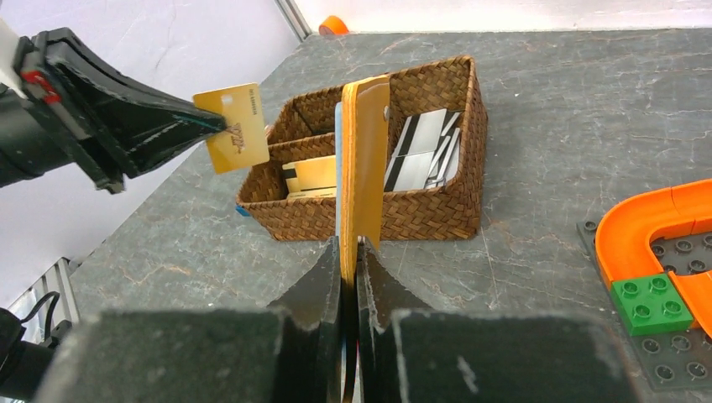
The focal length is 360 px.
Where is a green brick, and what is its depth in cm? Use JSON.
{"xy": [653, 304], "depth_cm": 22.9}
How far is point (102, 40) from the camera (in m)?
0.655
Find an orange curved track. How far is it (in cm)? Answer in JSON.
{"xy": [663, 214], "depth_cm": 26.1}
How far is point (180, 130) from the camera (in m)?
0.291
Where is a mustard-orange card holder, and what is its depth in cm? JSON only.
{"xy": [365, 159], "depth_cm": 11.2}
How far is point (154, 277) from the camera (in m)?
0.538
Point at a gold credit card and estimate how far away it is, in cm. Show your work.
Pixel: (232, 126)
Endpoints: (225, 88), (240, 167)
Size in the image = √((240 − 225)² + (167 − 88)²) = 80 px
Physical size ≈ 7.3 cm
Distance from the camera = focal length × physical size / size in the image = 360 × 7.3 / 80 = 32.9 cm
